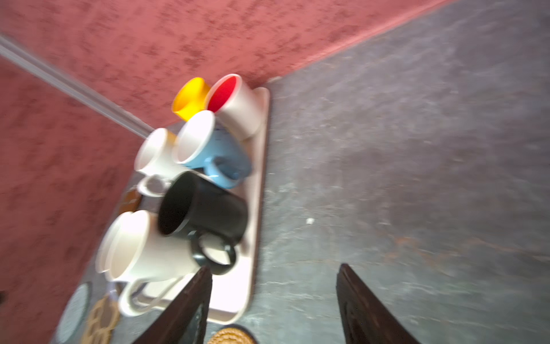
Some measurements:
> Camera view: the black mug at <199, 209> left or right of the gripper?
Left
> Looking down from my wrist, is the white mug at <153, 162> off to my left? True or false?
True
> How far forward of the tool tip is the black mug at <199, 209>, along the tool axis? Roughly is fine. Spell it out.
One hundred thirteen millimetres
